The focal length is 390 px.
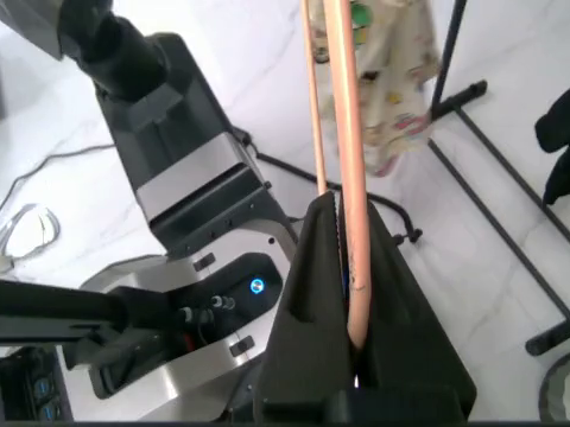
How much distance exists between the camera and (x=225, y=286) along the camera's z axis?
0.456 metres

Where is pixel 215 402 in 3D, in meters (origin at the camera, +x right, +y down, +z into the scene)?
(-0.073, 0.200, 0.408)

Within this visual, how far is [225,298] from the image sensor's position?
0.450 meters

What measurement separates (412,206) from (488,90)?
49.3cm

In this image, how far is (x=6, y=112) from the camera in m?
1.600

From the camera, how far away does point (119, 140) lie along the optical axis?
53.2cm

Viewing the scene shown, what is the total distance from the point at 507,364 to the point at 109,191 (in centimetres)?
132.1

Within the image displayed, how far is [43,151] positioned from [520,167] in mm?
1658

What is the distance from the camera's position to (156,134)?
0.515m

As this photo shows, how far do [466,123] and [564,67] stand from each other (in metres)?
0.395

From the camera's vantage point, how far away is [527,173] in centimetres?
111.1

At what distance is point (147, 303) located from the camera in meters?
0.346

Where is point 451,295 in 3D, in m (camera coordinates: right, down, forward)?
(0.459, 0.227, 1.031)

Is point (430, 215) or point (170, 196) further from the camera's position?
point (430, 215)

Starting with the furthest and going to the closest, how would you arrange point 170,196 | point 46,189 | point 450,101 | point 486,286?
point 46,189
point 450,101
point 486,286
point 170,196

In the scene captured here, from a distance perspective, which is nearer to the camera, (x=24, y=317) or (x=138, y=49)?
(x=24, y=317)

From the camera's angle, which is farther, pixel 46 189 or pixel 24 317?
pixel 46 189

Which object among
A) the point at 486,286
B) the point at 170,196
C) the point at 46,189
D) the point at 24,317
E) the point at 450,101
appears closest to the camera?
the point at 24,317

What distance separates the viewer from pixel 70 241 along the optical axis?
1319 mm

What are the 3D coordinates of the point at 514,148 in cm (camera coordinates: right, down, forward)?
(71.1, -20.0, 114.7)

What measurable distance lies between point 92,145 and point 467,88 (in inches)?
52.14

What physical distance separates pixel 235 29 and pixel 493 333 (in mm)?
1400

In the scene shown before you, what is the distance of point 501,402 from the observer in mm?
912
